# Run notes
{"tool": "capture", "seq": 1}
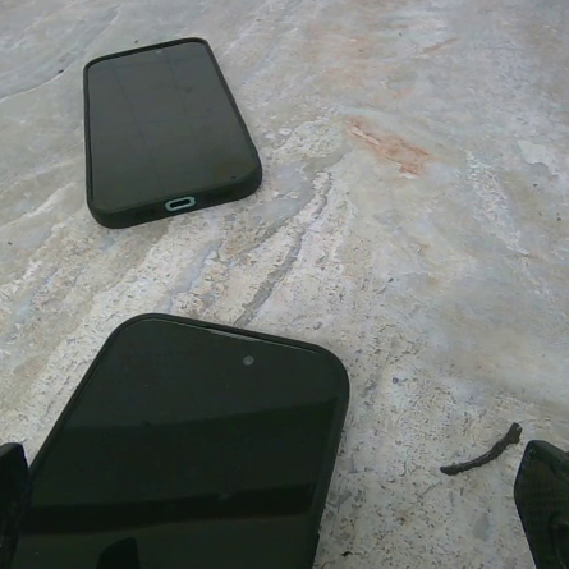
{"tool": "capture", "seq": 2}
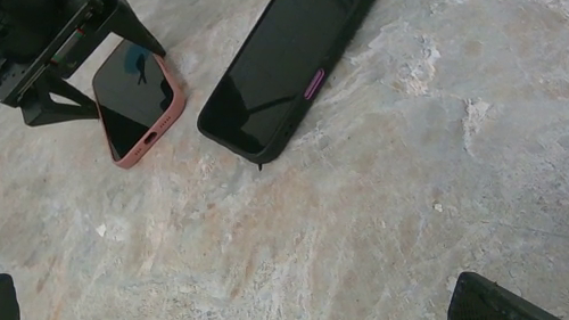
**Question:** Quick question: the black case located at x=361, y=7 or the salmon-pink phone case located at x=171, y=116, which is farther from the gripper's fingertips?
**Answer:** The salmon-pink phone case

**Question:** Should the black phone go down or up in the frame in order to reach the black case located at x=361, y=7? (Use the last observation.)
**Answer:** Up

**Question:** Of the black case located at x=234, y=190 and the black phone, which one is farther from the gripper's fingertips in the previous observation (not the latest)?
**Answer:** The black phone

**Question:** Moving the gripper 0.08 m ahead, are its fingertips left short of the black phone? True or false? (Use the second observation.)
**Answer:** True

